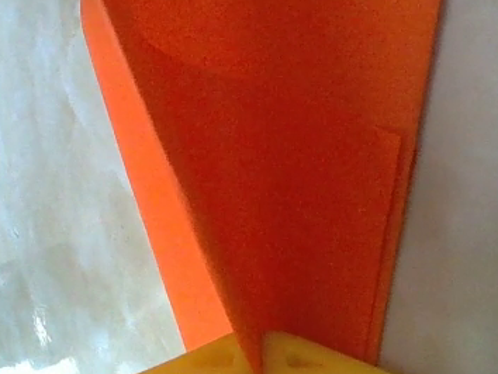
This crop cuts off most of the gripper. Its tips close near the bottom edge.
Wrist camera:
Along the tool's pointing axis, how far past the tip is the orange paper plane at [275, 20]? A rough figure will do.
About 17 mm

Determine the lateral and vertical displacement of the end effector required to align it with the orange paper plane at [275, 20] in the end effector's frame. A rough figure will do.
Right: 2 mm / up: 53 mm

